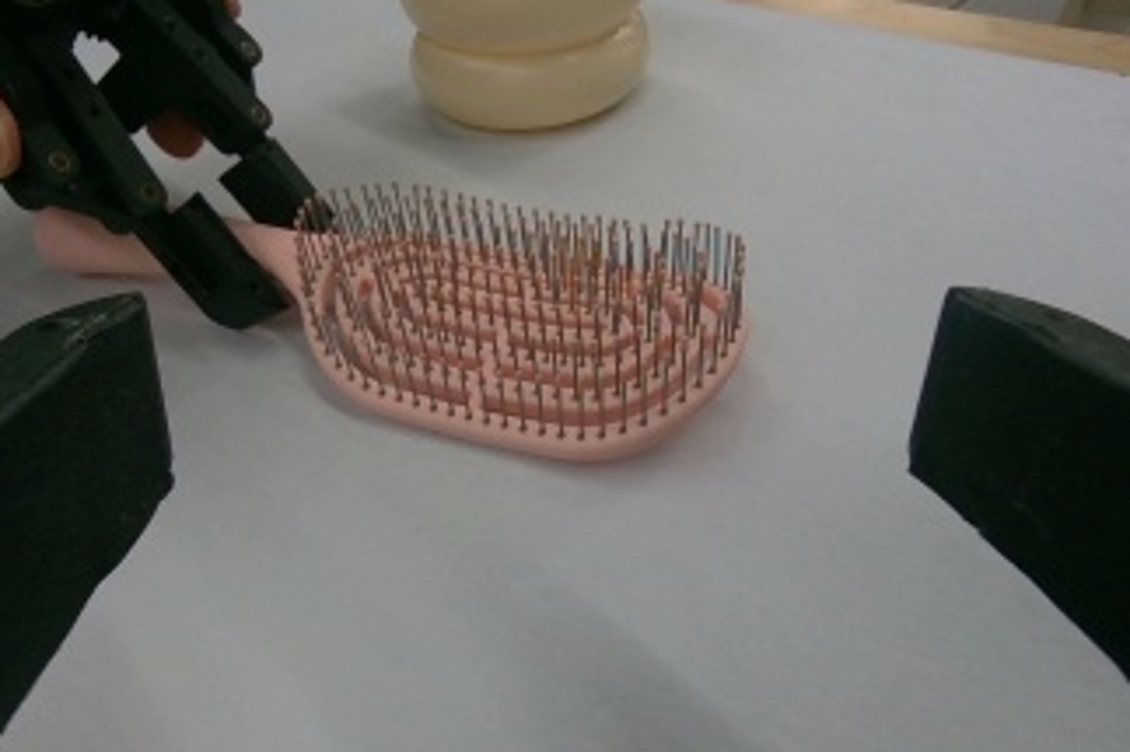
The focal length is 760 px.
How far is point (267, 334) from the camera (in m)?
0.232
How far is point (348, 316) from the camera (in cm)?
20.4
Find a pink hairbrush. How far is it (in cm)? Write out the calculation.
Position in the image: (530, 330)
Opposite edges: (296, 299), (741, 356)
Span in the image = √((741 - 296)² + (356 - 299)²) = 449 px
Physical span ≈ 11.9 cm
Depth = focal length · physical span / span in the image = 760 · 11.9 / 449 = 20.1 cm
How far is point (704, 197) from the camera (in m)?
0.263
